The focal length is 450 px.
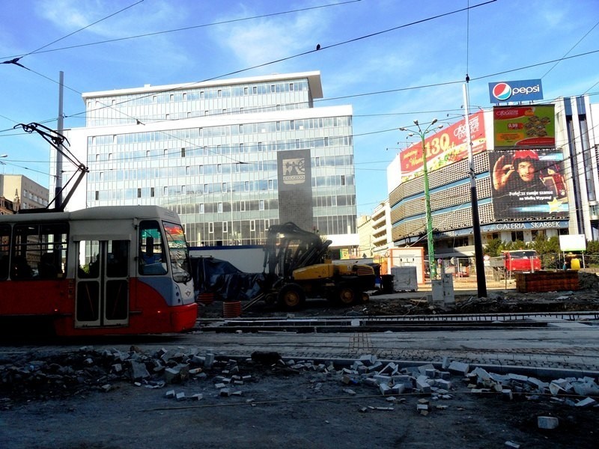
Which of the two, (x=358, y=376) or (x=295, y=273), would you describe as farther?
(x=295, y=273)

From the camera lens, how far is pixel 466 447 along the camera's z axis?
378cm

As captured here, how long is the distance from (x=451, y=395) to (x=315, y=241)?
50.3 feet

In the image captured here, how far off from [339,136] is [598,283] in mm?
48418

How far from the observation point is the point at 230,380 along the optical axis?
6059mm

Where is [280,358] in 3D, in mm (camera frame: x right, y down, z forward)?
(-300, 2103, 7012)

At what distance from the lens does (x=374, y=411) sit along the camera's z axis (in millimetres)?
4750

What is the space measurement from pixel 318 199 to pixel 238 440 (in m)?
65.3

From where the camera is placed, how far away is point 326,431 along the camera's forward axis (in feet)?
13.9

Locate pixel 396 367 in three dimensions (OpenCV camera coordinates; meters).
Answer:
(1.34, 1.98, 6.16)

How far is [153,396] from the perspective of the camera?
18.3ft

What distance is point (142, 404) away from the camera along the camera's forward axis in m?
5.24

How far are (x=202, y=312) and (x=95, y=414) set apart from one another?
1434cm

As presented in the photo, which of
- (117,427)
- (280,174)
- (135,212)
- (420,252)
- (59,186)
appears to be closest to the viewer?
(117,427)

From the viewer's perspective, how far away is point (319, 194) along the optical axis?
2714 inches

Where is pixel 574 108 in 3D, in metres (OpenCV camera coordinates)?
(47.31, -19.89, 76.62)

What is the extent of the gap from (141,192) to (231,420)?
243 feet

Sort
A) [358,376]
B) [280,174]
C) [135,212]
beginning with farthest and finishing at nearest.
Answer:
[280,174], [135,212], [358,376]

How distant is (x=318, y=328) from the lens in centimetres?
1235

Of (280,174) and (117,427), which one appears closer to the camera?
(117,427)

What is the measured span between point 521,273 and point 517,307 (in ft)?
33.1

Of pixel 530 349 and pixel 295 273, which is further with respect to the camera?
pixel 295 273

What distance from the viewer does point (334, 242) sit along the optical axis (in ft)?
223
